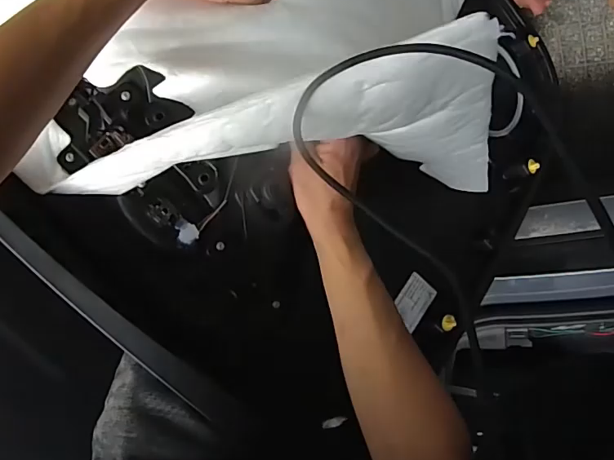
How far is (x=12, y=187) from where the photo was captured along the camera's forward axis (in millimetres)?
354

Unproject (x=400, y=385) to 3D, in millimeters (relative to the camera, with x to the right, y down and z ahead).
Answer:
(74, 122, 375)

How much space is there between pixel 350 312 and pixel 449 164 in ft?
0.654

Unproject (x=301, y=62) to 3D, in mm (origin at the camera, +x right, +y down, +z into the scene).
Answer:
(-3, -132, 380)

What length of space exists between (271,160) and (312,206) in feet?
0.171

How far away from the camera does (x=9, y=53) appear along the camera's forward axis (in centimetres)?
19.4

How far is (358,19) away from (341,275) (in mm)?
219

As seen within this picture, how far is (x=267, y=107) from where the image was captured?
0.322 metres

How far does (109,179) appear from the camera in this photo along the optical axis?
36.5 cm

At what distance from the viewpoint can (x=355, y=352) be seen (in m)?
0.410

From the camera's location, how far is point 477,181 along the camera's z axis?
22.20 inches

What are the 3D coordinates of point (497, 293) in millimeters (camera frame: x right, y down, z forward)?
(314, 110, 780)

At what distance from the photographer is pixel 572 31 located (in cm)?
73.9

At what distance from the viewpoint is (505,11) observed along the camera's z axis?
0.639 metres

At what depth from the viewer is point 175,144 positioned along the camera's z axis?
0.344 meters
